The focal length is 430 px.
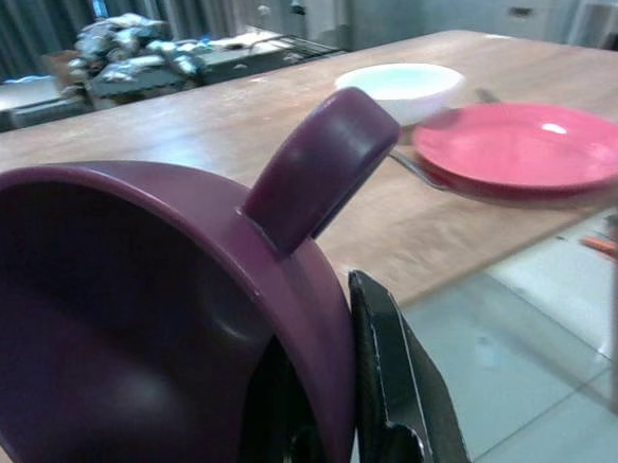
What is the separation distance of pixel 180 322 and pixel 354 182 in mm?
88

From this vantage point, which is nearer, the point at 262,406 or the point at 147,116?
the point at 262,406

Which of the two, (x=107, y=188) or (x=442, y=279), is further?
(x=442, y=279)

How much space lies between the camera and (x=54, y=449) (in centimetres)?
10.9

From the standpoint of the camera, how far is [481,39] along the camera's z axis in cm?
92.9

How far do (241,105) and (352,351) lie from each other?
68.8 centimetres

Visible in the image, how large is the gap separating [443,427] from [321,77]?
0.81 meters

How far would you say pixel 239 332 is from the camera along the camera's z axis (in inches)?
5.31

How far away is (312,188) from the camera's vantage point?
0.07 m

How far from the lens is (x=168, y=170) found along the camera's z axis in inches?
2.99

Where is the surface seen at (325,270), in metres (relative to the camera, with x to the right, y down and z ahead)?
(0.003, 0.008, 0.085)

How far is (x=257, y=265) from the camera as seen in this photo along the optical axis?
6.5 cm

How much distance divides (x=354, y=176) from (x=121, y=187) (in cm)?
3.6

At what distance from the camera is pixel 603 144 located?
0.44 m

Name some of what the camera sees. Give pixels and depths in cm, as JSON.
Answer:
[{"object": "thick handle", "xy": [321, 170], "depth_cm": 7.0}]

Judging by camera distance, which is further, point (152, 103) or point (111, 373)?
point (152, 103)

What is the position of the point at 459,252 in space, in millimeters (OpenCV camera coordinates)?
(115, 16, 335)

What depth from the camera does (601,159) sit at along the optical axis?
423mm
